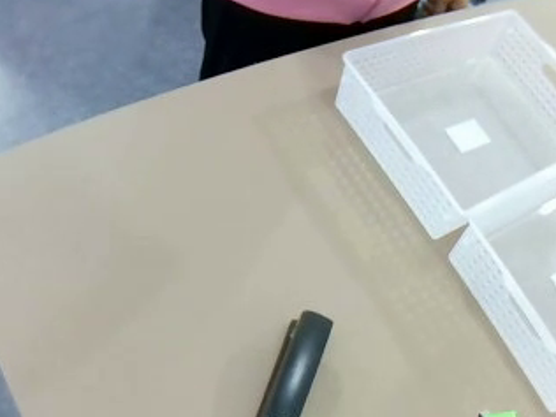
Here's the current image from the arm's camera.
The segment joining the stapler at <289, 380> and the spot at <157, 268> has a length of 16.2 cm.
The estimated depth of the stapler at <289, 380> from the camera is 50.2 cm.
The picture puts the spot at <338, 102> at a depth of 70.6 cm.
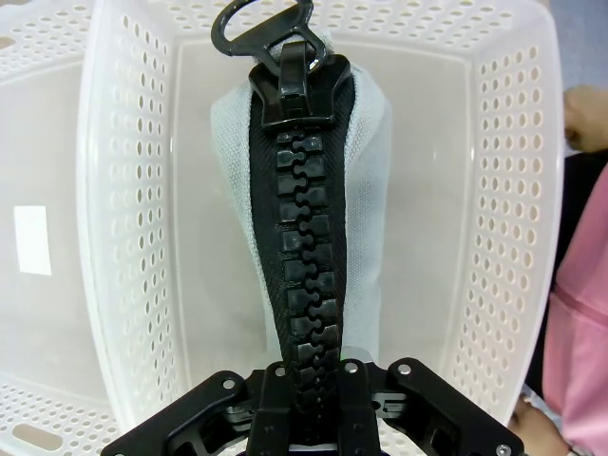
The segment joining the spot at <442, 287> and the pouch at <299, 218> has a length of 15.5 cm.
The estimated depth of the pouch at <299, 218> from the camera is 9.0 cm.
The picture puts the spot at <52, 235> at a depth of 19.6 cm.
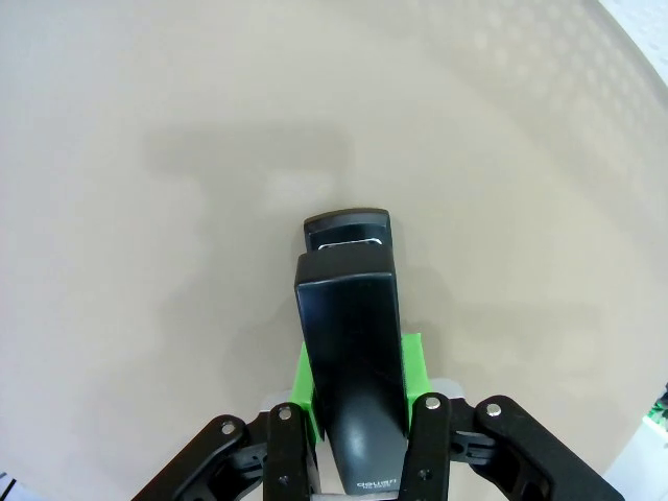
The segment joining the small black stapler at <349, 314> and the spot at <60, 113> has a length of 14.3 cm.
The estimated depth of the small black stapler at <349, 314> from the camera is 10.4 cm.
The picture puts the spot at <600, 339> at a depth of 18.8 cm.
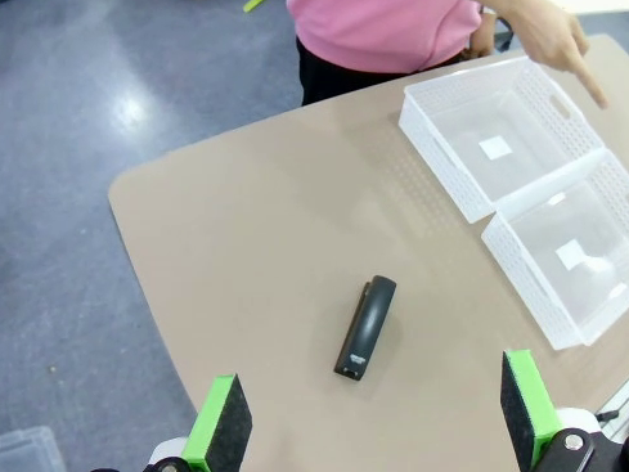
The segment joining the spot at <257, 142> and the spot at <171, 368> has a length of 95.5 cm.
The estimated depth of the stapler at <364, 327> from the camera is 50.8 cm.
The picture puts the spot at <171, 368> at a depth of 135.0 cm.
